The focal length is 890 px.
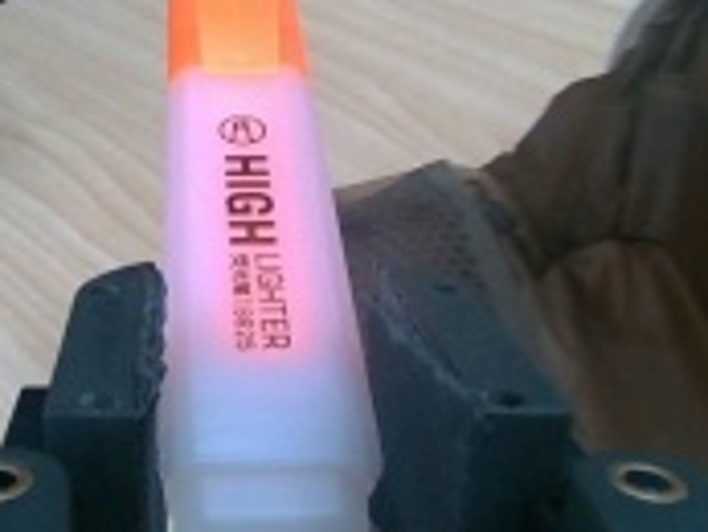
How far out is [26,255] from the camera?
1.029 ft

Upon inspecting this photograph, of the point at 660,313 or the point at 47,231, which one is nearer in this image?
the point at 660,313

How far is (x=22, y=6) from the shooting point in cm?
47.8

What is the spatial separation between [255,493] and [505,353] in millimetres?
28

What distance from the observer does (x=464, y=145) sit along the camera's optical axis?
0.337m

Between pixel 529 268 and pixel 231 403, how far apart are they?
183mm

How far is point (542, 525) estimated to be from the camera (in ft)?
0.255

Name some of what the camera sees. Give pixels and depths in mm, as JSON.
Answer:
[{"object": "orange highlighter", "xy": [255, 288], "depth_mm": 106}]

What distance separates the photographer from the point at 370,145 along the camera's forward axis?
34.2 centimetres

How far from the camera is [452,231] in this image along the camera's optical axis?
0.216 metres

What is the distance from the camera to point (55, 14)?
0.465m

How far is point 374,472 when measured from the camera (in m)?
0.092

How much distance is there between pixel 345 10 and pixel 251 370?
13.98 inches

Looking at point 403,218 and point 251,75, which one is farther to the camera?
point 403,218

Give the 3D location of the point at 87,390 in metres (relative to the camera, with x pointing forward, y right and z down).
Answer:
(0.074, -0.023, 0.011)

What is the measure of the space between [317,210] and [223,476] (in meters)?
0.047

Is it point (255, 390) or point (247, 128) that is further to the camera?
point (247, 128)

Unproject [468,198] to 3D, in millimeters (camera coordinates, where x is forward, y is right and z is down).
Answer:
(223, 26, -16)
